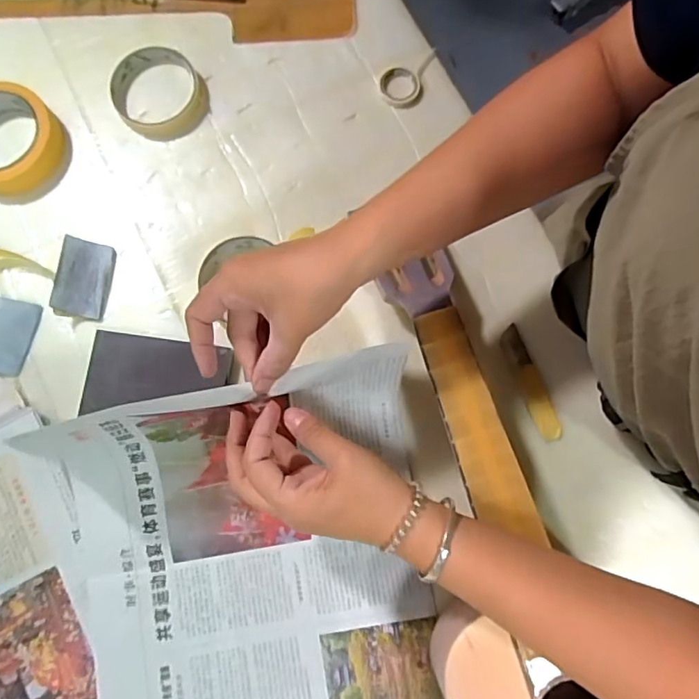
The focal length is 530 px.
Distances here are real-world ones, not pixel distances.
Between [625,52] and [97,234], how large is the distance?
1.424ft

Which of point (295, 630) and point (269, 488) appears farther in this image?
point (295, 630)

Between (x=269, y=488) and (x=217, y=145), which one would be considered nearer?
(x=269, y=488)

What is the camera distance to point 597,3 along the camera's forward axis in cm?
128.1

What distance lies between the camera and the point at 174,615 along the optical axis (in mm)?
414

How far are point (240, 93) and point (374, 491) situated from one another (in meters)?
0.403

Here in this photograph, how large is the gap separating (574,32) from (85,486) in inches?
59.61

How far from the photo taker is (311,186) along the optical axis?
500 mm

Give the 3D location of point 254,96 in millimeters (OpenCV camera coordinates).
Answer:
(-92, -242, 514)

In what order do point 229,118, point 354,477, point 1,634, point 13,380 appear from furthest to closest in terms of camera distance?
point 229,118 > point 13,380 > point 1,634 > point 354,477

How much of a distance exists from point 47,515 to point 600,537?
1.475 ft

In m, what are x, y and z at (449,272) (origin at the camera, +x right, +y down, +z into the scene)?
(0.078, -0.061, 0.428)

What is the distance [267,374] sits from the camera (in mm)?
341

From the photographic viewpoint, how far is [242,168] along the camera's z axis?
19.59 inches

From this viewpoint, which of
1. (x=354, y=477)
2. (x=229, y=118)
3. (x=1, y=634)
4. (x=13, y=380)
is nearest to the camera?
(x=354, y=477)

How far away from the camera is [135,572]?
16.45 inches

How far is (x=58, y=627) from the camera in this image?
40.7 cm

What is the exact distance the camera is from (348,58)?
0.521 meters

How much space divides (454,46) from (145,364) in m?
1.334

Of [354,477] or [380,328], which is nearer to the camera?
[354,477]

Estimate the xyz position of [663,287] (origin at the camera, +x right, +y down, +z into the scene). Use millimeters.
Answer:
(130, -26, 228)

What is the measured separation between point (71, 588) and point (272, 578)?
0.161m

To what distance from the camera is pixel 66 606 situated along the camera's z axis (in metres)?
0.411
